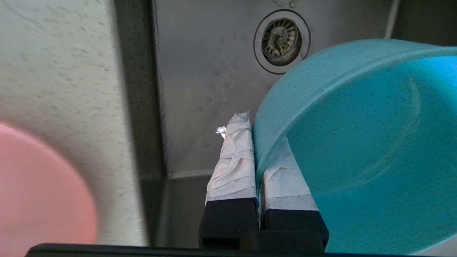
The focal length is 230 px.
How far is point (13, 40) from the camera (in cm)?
17.7
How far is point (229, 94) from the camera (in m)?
0.461
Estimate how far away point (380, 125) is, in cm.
16.7
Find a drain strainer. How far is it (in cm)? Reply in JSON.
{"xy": [280, 37], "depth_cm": 45.3}
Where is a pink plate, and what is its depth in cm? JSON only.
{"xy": [35, 185], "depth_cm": 21.1}
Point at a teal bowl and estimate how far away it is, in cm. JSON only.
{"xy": [357, 143], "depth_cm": 17.5}
